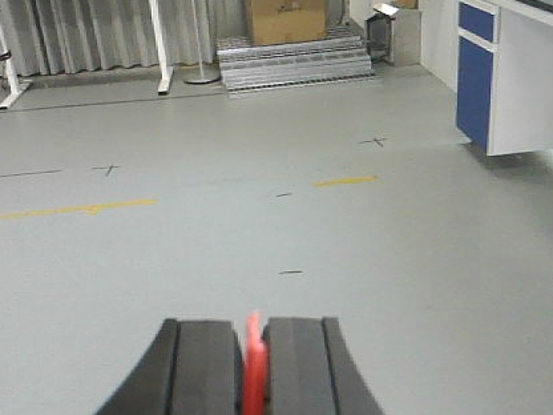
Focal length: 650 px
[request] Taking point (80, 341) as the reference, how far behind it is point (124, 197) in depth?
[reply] 0.89 meters
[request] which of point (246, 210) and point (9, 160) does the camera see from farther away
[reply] Point (9, 160)
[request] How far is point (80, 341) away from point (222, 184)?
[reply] 1.10 meters
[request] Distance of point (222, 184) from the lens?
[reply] 2.80 meters
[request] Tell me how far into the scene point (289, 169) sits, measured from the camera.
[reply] 2.90 meters
